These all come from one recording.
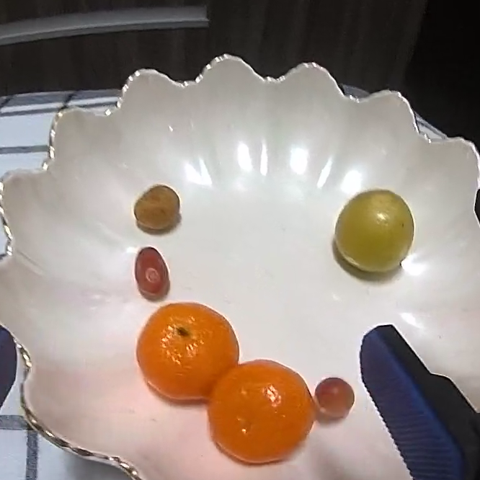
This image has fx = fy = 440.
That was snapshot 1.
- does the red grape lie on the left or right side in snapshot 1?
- left
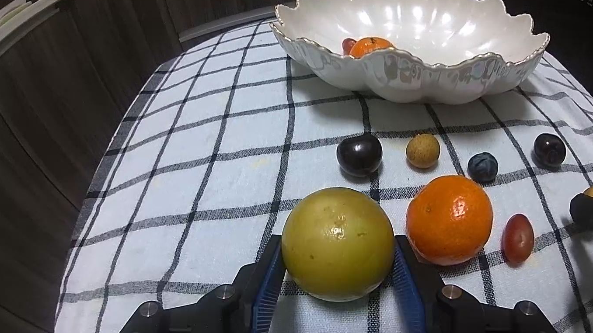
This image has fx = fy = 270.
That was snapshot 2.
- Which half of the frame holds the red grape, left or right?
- right
